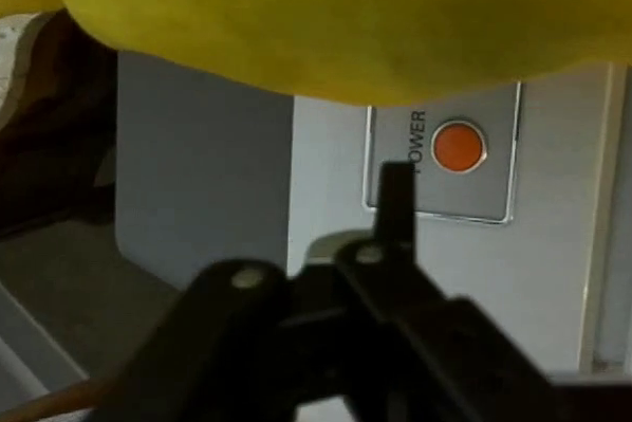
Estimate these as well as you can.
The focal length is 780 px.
What would you say the width of the orange button @ (459, 146) is?
-> 0.7 inches
How far back from the lens is the orange button @ (459, 146)?
[a] 9.6 inches [b] 3.3 inches [c] 5.6 inches [d] 1.9 inches
-> a
